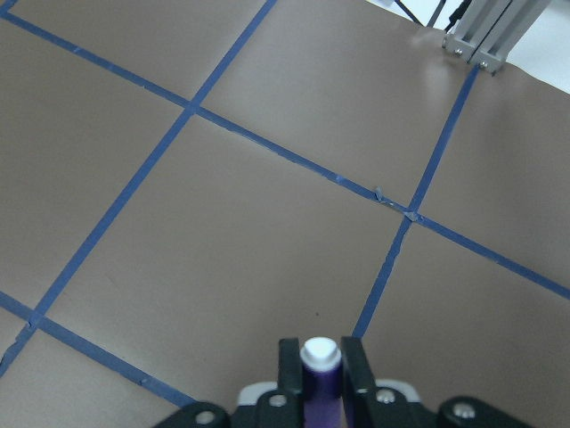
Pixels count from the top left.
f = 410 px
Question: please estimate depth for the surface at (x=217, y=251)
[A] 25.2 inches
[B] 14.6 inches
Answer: [B]

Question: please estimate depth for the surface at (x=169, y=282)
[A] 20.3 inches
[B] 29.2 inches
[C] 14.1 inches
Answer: [C]

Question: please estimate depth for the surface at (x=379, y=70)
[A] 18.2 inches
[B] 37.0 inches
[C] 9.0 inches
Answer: [A]

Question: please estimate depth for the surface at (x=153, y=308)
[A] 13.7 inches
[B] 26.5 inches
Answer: [A]

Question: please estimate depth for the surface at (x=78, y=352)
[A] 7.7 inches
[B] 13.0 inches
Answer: [B]

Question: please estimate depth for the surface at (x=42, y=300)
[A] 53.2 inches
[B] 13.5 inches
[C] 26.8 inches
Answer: [B]

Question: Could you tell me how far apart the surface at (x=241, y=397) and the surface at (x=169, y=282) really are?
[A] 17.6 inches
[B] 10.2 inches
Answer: [B]

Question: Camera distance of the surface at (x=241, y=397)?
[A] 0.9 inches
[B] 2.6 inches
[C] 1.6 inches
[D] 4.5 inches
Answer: [D]

